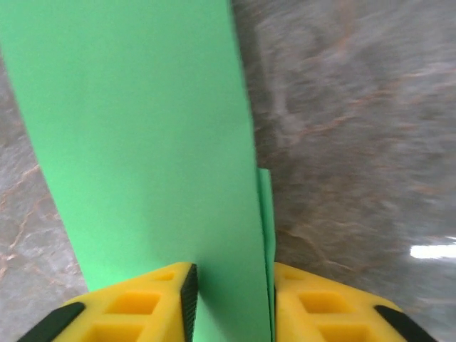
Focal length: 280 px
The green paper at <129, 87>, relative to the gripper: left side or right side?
The answer is left.
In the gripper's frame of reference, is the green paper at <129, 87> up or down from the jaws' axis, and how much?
Move the gripper 2.3 in up.
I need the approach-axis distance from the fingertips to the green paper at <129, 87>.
Something like 0.9 in.
